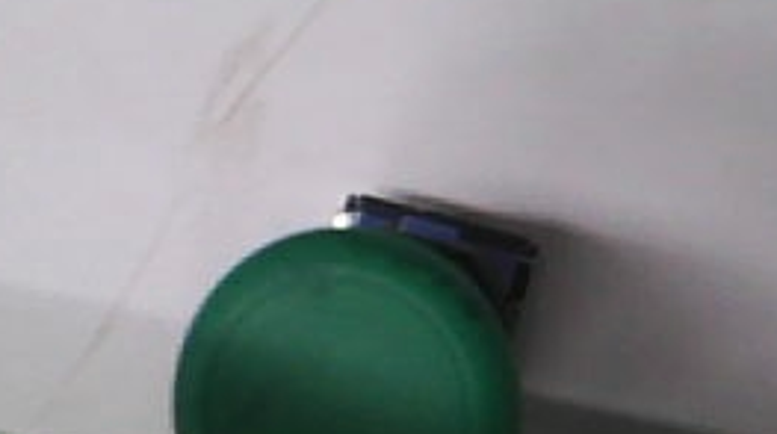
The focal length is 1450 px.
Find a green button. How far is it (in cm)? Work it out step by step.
Pixel: (347, 400)
Edges: (175, 405), (515, 405)
Size in pixels = 515 - 175 = 340 px
Physical size ~ 3.8 cm
Depth = focal length * physical size / size in pixels = 1450 * 3.8 / 340 = 16.2 cm
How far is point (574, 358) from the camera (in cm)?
22.9
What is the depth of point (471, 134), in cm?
23.6
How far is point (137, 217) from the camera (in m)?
0.24
